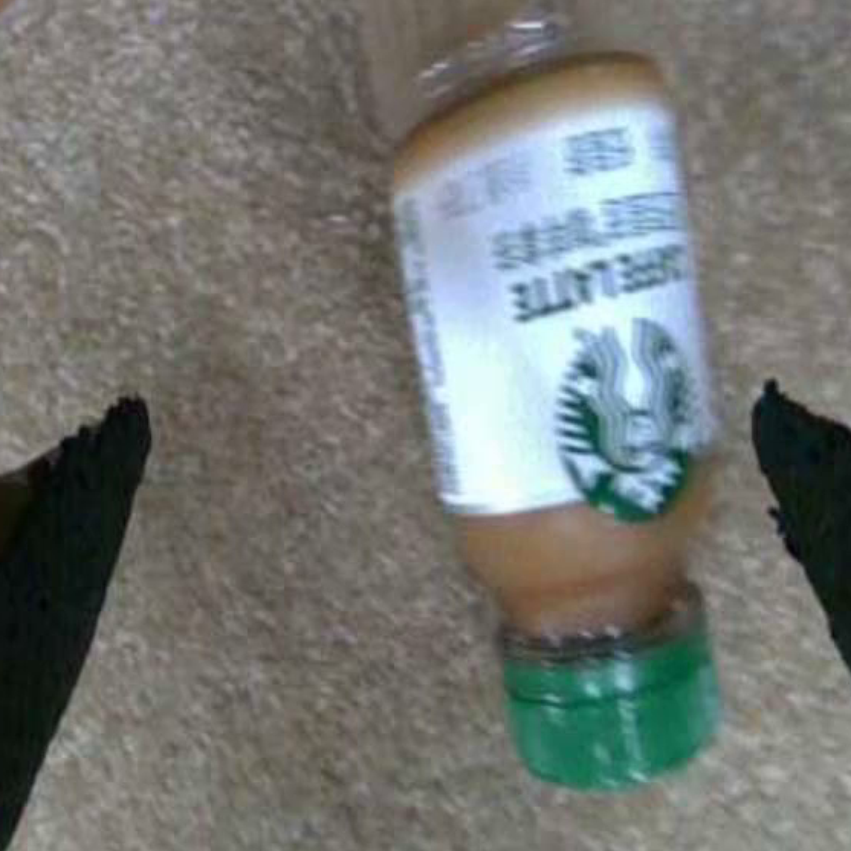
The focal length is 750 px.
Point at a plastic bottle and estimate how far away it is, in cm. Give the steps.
Pixel: (524, 104)
Edges: (416, 343), (697, 298)
Size in the image = sqrt((697 - 416)**2 + (343 - 298)**2) = 285 px
Actual size ~ 4.9 cm
Depth = focal length * actual size / size in the image = 750 * 4.9 / 285 = 12.9 cm
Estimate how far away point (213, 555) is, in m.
0.179
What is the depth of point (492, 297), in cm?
12.5
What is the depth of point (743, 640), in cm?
17.0
